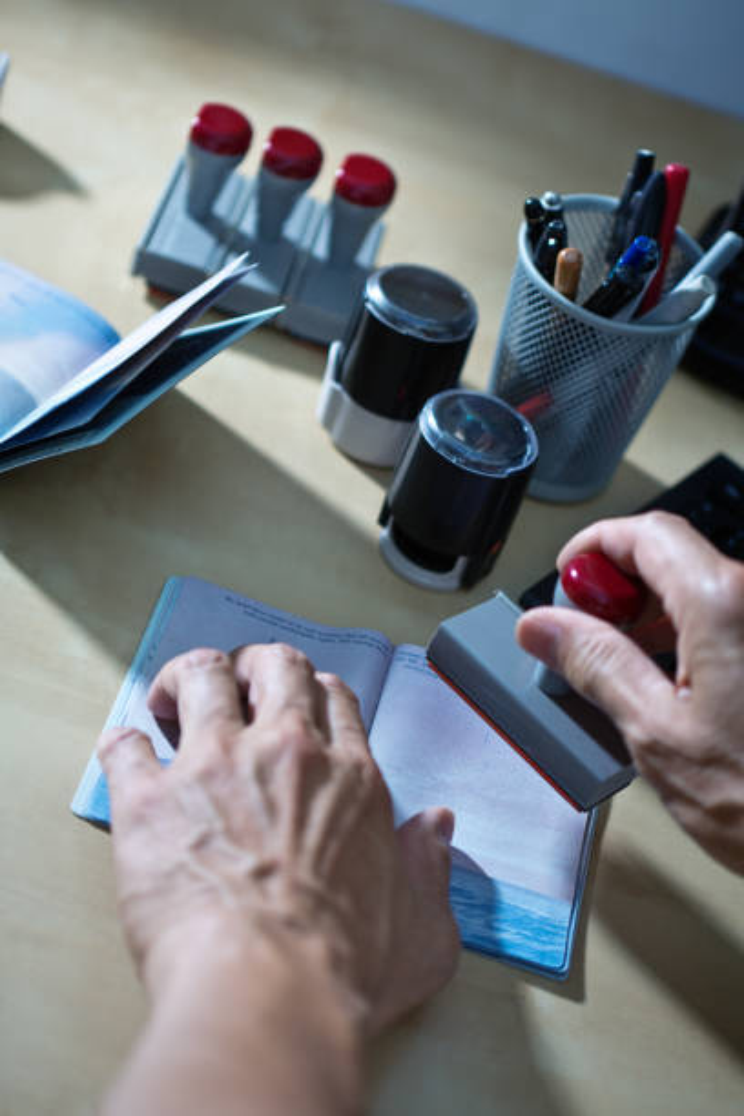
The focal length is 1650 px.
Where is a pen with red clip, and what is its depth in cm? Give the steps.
Location: (666, 227)
Endpoints: (644, 312), (681, 163)
Span in pixels = √((681 − 644)² + (312 − 163)²) = 154 px
True span ≈ 5.5 cm
Depth = focal length × true span ÷ span in pixels = 1650 × 5.5 ÷ 154 = 58.9 cm
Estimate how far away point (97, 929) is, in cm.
47.0
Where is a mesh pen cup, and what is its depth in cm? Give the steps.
Location: (584, 358)
Endpoints: (566, 500), (606, 197)
Span in pixels = √((606 − 566)² + (500 − 197)²) = 306 px
True span ≈ 11.1 cm
Depth = focal length × true span ÷ span in pixels = 1650 × 11.1 ÷ 306 = 59.9 cm
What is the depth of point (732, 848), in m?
0.475
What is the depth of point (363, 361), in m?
0.595
